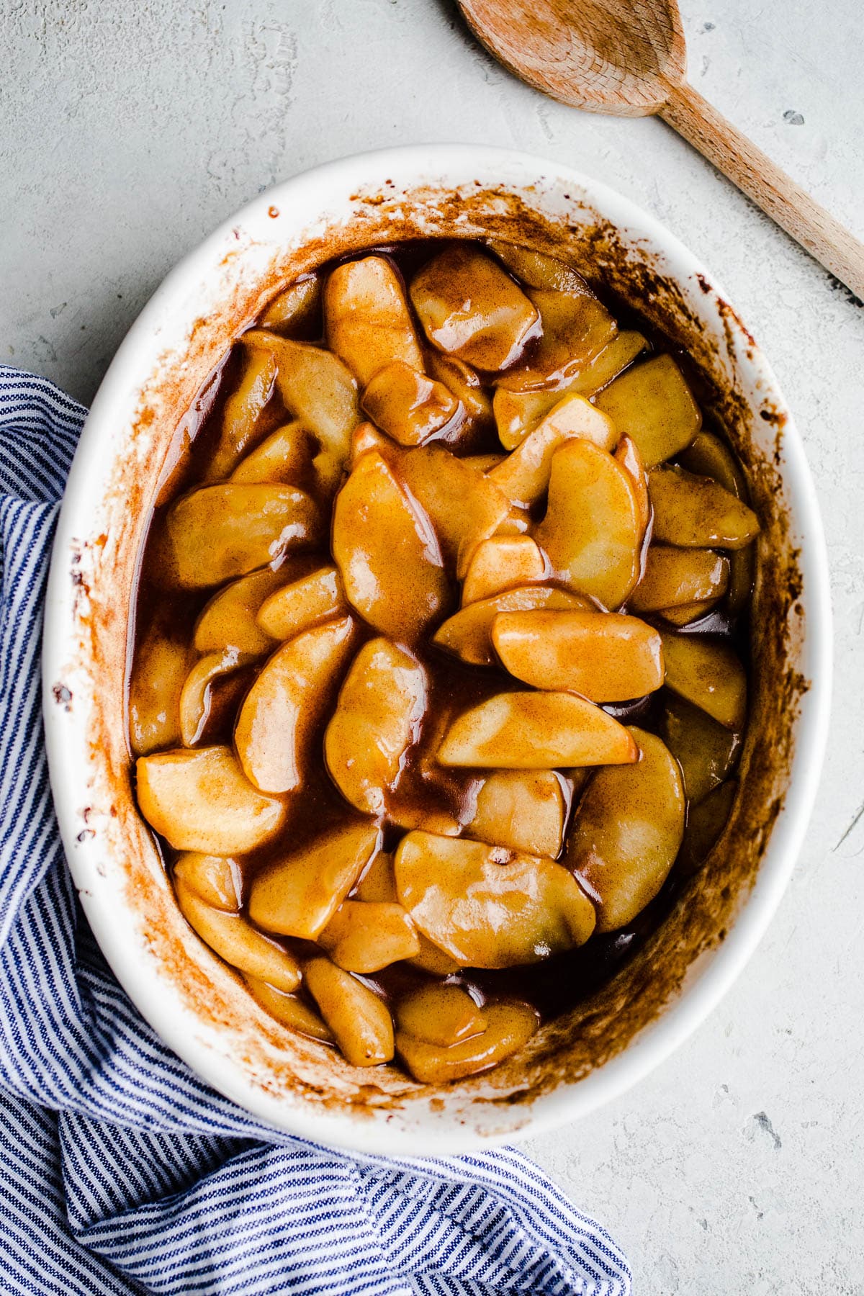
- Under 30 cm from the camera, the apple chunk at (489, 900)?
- No
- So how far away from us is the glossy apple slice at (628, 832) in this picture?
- About 43.3 cm
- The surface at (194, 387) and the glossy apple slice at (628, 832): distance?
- About 19.7 cm
